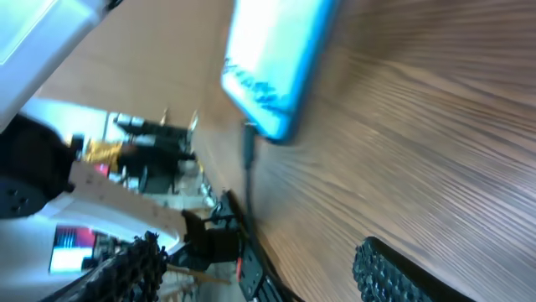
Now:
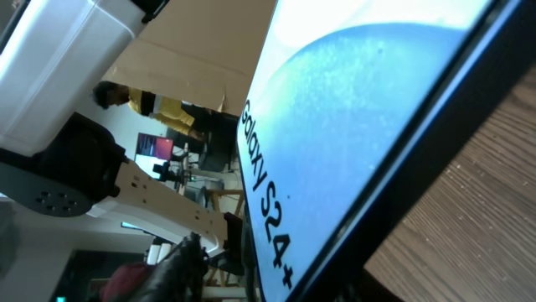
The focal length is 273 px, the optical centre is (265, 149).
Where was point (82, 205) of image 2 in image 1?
[35, 202]
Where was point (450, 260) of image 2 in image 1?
[380, 205]
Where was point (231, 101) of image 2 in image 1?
[175, 113]
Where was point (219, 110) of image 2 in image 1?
[162, 122]
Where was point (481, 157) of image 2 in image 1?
[391, 121]
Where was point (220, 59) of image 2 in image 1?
[161, 71]
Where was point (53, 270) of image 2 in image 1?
out of view
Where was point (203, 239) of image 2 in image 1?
[162, 236]
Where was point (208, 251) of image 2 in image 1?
[171, 246]
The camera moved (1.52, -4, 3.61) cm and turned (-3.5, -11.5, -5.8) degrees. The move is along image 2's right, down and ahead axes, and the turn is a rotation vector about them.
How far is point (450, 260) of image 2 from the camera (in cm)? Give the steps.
In image 1: (380, 205)
Lens distortion: small
Without the rotation = (380, 205) rotated by (3.5, 11.5, 5.8) degrees = (443, 208)
Disparity in y = 208 - 260 = -52 px
Pixels from centre = 208 - 149 = 59 px
Depth = (focal length * move down - pixels from centre * move ahead) / disparity = (273 * (-4) - 59 * 3.61) / (-52) = (-1092 - 212.99) / (-52) = -1304.99 / (-52) = 25.1 cm
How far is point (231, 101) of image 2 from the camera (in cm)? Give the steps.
In image 1: (175, 113)
Lens distortion: small
Without the rotation = (175, 113) rotated by (3.5, 11.5, 5.8) degrees = (237, 92)
Disparity in y = 92 - 101 = -9 px, too small to triangulate
Depth by eye ~ 93.7 cm
